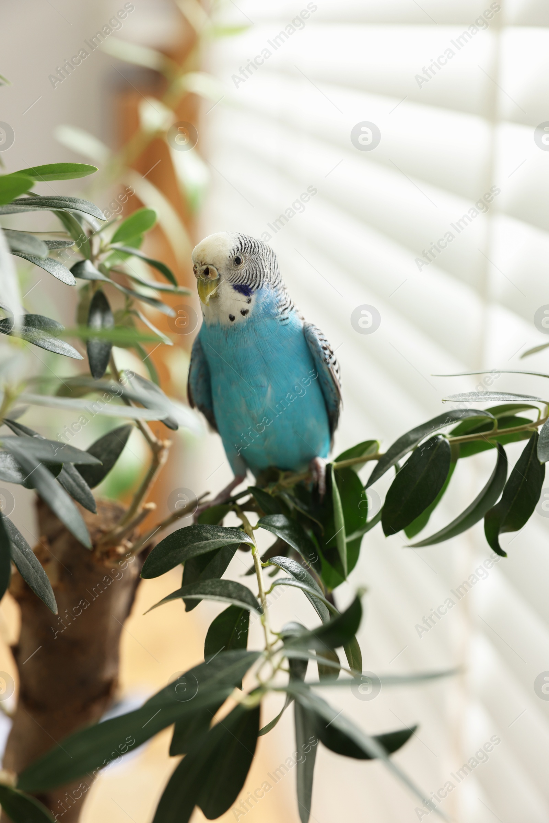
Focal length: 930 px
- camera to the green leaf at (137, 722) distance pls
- The green leaf at (137, 722) sits about 28.8 centimeters away.
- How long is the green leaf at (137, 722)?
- I'd guess 8.5 centimeters.
